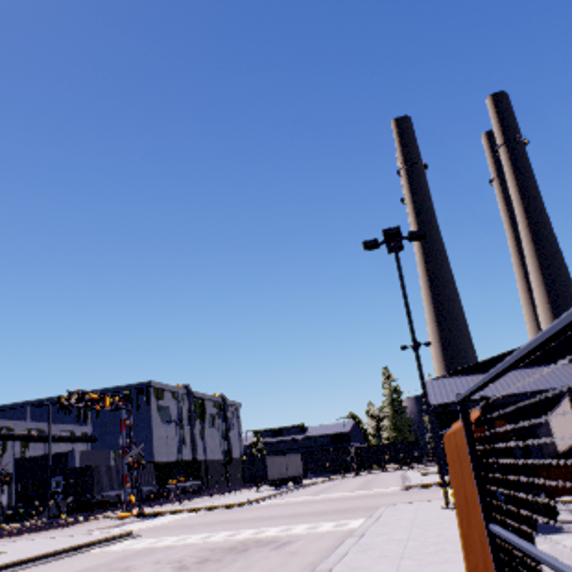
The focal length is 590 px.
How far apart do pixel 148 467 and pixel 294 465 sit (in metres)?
19.3

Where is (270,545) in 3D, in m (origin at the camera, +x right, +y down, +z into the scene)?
(-0.57, 7.92, 18.48)

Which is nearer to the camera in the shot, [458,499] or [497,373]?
[497,373]

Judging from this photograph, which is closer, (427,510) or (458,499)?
(458,499)

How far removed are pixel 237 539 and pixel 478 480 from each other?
19697 mm

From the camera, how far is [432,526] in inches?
642

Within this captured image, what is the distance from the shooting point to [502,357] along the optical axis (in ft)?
177

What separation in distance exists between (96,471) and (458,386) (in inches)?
1286

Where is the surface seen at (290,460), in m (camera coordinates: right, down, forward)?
(0.22, 20.91, 72.42)

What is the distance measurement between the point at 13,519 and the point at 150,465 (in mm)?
15320

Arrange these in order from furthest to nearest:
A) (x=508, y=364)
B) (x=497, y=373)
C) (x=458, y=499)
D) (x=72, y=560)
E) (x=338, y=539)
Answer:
(x=72, y=560) → (x=338, y=539) → (x=458, y=499) → (x=497, y=373) → (x=508, y=364)

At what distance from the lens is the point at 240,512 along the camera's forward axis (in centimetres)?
3663

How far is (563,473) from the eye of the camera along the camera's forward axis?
67.4 feet

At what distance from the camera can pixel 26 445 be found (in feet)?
230

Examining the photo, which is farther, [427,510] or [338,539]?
[427,510]

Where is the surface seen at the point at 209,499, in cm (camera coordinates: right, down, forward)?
(-860, 2302, 6474)

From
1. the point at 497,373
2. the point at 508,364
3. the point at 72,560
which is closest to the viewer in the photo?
the point at 508,364

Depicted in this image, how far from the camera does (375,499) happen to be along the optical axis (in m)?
34.5

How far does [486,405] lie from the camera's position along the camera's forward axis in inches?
144

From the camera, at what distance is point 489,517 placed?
3.21 metres

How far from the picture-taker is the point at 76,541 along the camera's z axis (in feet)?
80.8

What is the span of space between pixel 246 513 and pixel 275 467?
107 ft

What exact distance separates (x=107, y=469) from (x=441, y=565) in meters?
49.7
